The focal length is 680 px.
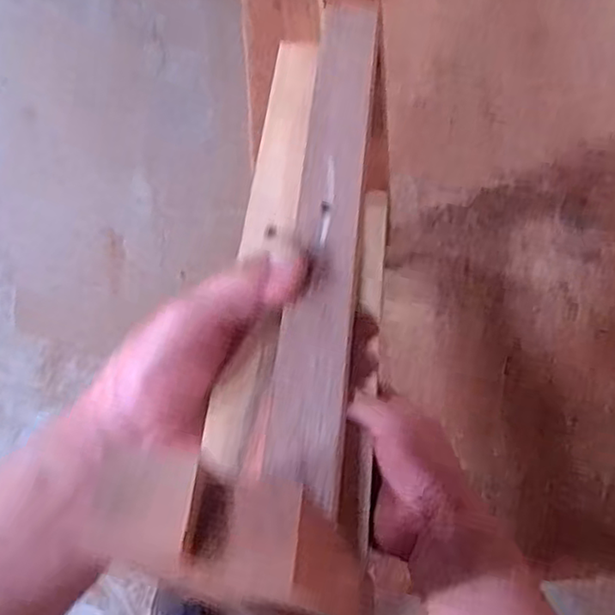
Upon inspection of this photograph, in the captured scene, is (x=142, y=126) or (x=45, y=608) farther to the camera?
(x=142, y=126)

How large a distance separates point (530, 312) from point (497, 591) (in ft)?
1.043

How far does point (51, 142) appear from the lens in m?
1.504

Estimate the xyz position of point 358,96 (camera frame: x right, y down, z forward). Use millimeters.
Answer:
(26, -109, 348)

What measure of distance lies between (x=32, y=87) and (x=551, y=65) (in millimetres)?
1238

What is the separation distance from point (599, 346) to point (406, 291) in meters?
0.186

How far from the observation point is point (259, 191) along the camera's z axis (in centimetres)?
35.7

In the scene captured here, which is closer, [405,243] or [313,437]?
[313,437]

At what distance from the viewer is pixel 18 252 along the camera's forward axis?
1434 millimetres

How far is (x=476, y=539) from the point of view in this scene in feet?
1.320

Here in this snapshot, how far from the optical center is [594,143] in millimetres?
682

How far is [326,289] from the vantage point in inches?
11.87

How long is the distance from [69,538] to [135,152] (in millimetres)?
1287

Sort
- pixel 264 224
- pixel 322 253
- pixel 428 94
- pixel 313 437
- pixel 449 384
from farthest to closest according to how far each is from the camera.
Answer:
pixel 428 94 > pixel 449 384 > pixel 264 224 > pixel 322 253 > pixel 313 437

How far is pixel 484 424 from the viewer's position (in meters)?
0.610

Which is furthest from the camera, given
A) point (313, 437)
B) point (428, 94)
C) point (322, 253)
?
point (428, 94)

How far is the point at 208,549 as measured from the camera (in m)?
0.196

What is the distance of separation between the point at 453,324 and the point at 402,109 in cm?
23.3

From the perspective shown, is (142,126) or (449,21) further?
(142,126)

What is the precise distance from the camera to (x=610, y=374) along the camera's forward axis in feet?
2.050

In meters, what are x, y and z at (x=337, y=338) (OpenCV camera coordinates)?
(0.013, 0.013, 0.289)

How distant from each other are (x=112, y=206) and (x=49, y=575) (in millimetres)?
1255

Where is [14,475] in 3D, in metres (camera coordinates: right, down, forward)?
(-0.122, 0.070, 0.284)
